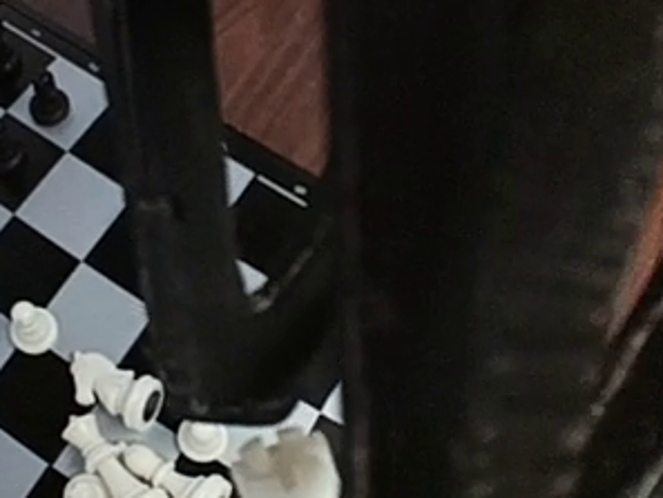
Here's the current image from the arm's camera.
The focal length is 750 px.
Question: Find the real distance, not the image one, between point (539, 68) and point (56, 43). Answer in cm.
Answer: Somewhere around 29.2cm.

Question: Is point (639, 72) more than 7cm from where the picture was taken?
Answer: no

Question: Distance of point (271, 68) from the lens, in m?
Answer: Depth: 0.317m.

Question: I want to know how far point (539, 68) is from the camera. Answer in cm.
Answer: 3.0cm, roughly.

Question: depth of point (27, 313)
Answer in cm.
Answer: Depth: 22.9cm.

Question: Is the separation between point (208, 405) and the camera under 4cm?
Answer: no

